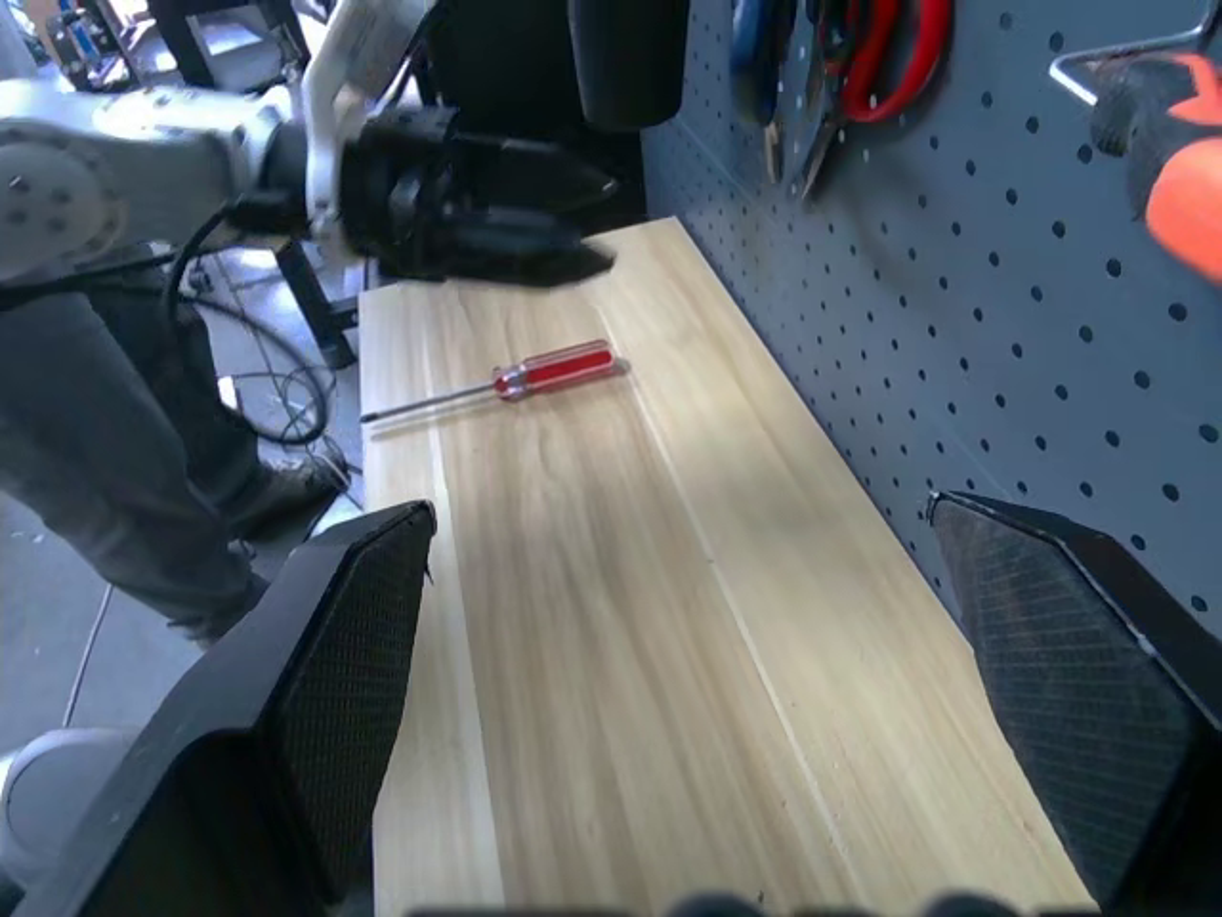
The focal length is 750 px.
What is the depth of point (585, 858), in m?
0.311
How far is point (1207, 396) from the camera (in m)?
0.192
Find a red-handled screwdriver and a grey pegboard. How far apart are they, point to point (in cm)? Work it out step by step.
Red-handled screwdriver: pixel (587, 362), depth ≈ 51.7 cm
Grey pegboard: pixel (969, 310), depth ≈ 27.9 cm
Offset across the image ≈ 14.8 cm
Depth offset = 51.7 - 27.9 = 23.8 cm
Straight-line distance = √(offset across the image² + depth offset²) = √(14.8² + 23.8²) = 28.0 cm
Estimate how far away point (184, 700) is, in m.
0.063
